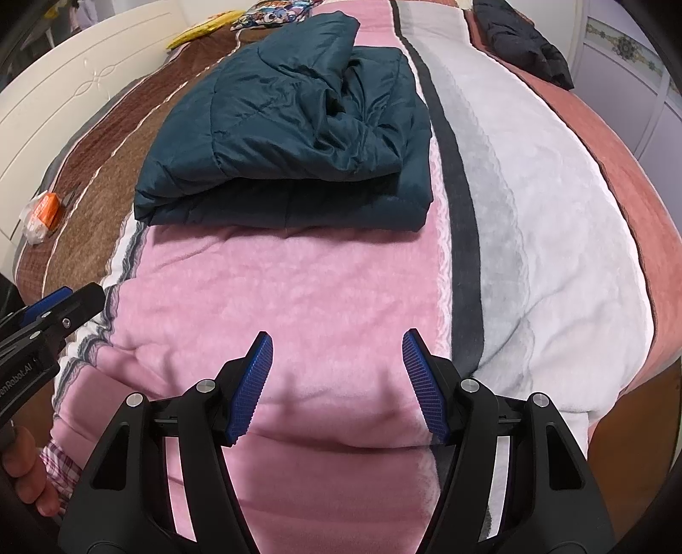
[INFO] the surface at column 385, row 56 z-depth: 23.4 centimeters
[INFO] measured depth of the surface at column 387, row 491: 13.6 centimeters
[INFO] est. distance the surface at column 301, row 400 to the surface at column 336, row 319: 6.5 centimeters
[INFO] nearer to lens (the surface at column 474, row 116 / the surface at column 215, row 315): The surface at column 215, row 315
